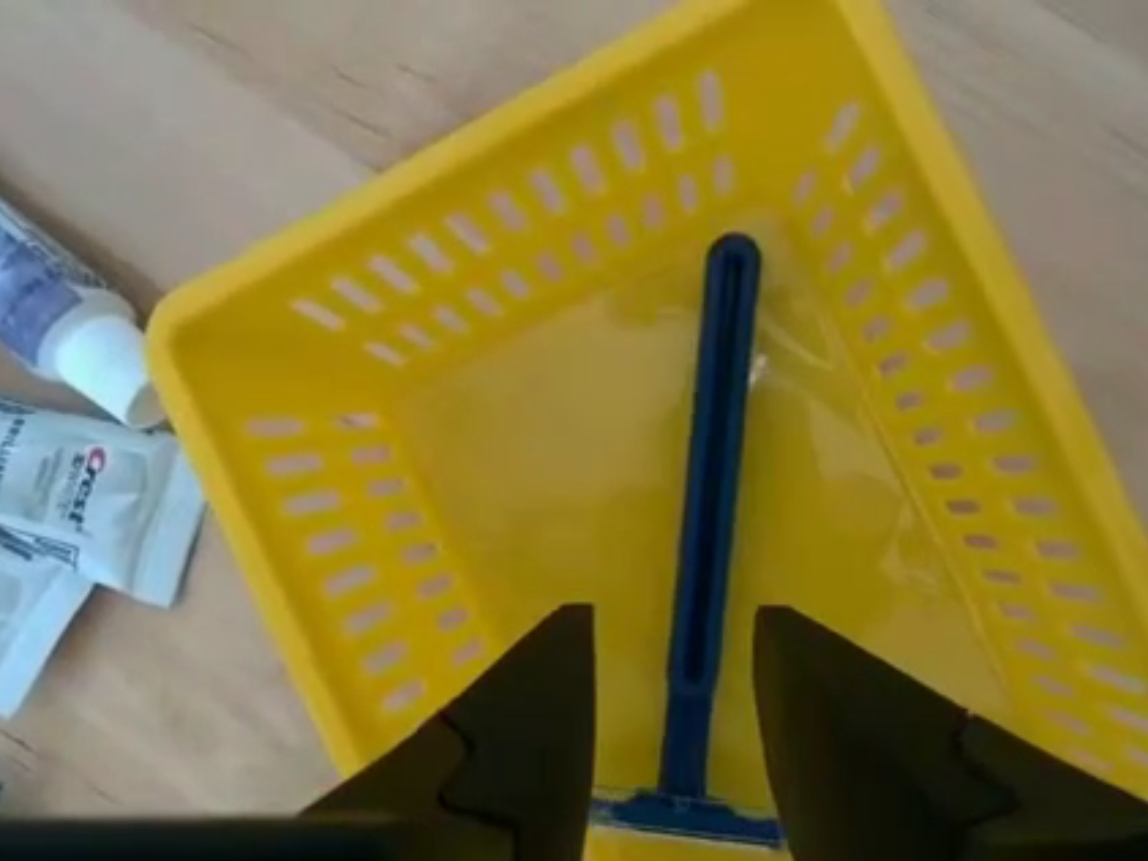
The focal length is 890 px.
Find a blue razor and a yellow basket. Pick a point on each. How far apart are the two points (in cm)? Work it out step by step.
Blue razor: at (707, 494), depth ~ 16.8 cm
Yellow basket: at (265, 301), depth ~ 13.3 cm
Gap in the image plane ~ 7.7 cm
Depth gap = 16.8 - 13.3 = 3.5 cm
Total distance = sqrt(gap in the image plane**2 + depth gap**2) = sqrt(7.7**2 + 3.5**2) = 8.5 cm
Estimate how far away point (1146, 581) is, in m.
0.111
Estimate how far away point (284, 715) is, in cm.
19.1
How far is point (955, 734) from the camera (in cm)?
7.0
